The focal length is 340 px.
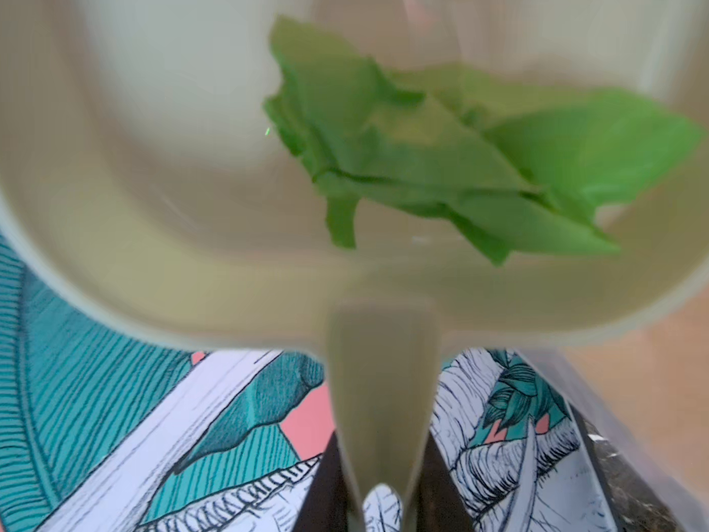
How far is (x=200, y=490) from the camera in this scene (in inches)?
12.61

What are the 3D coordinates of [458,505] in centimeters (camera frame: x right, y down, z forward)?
(2.1, 4.5, 6.9)

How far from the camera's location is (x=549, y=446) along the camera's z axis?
0.44 meters

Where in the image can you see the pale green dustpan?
(169, 193)

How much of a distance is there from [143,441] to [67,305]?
129mm

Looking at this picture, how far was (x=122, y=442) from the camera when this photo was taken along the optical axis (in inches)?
12.28

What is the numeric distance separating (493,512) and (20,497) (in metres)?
0.44

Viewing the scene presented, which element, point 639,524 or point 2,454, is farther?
point 639,524

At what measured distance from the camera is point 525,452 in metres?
0.43

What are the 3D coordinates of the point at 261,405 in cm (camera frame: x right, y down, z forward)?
(-8.9, 12.6, 34.9)

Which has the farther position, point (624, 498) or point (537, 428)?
point (537, 428)

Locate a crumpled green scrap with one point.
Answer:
[431,167]

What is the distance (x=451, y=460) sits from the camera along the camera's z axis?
39.5 centimetres

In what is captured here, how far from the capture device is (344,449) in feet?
0.23

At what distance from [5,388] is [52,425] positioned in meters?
0.04

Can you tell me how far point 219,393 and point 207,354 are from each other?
0.04 meters

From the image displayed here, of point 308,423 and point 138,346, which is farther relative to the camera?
point 308,423

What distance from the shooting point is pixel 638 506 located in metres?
0.35

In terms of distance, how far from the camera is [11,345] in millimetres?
306
